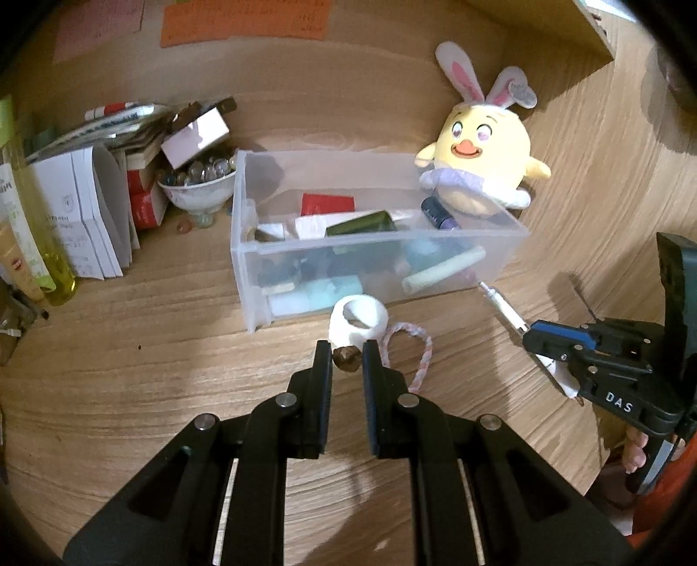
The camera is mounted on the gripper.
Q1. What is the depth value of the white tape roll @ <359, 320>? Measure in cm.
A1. 18.7cm

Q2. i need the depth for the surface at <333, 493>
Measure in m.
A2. 0.115m

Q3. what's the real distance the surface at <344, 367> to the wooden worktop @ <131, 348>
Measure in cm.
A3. 16.6cm

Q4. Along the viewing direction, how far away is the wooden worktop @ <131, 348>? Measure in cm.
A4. 15.0cm

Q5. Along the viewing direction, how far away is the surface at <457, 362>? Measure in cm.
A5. 19.2cm

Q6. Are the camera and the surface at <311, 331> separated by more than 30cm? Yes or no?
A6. No

